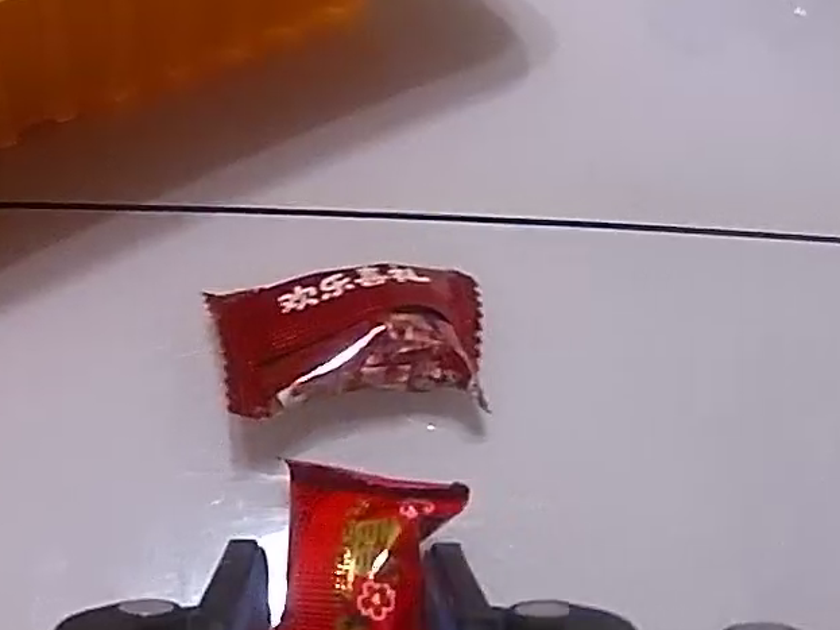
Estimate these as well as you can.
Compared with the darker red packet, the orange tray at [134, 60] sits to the left in the photo.
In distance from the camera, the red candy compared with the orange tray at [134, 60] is closer.
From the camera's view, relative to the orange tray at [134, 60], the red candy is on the right.
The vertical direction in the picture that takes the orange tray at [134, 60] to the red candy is down.
